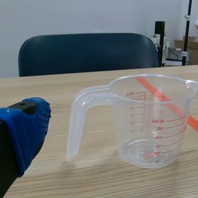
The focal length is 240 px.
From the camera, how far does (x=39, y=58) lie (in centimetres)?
74.1

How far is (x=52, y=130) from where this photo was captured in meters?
0.354

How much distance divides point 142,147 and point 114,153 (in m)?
0.058

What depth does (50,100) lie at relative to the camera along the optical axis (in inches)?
18.19

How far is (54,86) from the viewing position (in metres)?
0.541

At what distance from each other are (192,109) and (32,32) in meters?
0.908

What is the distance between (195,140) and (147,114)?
0.437 feet

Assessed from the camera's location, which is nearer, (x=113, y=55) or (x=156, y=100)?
(x=156, y=100)

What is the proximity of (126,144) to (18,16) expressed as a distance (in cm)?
98.4

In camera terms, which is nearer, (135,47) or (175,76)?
(175,76)

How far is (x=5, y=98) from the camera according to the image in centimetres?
47.4

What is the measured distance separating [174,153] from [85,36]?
0.603m

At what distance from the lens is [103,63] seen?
2.614ft

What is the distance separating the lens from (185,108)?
23.2cm

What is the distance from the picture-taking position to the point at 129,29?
4.671ft

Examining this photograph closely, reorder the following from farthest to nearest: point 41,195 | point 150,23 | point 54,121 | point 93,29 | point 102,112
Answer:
1. point 150,23
2. point 93,29
3. point 102,112
4. point 54,121
5. point 41,195

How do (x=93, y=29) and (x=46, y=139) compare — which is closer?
(x=46, y=139)

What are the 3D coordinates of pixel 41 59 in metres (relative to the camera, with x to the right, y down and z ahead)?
(-0.170, -0.116, 0.742)

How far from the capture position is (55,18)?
1.171 metres

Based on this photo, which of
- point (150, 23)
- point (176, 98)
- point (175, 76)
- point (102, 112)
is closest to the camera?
point (176, 98)

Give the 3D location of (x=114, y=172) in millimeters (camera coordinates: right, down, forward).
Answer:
(17, 81, 263)

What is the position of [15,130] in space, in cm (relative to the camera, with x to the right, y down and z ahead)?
(-3.2, 1.2, 9.4)

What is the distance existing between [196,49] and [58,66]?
157.6 centimetres
